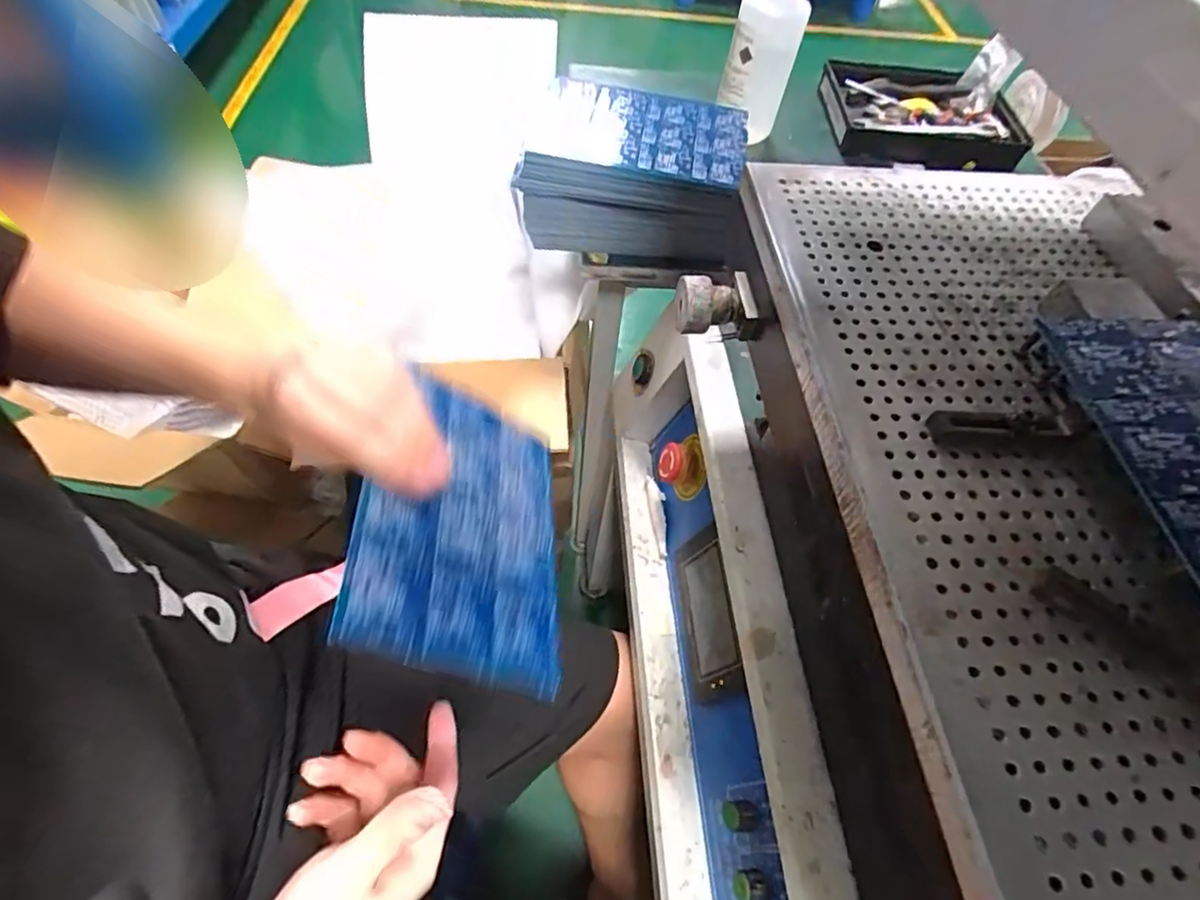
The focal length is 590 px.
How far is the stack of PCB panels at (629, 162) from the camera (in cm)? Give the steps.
Edges: (521, 155), (737, 196)
Actual size ≈ 21.4 cm
Apparent size = √((737 − 521)² + (196 − 155)²) = 220 px
Depth = focal length × actual size ÷ apparent size = 590 × 21.4 ÷ 220 = 57.4 cm
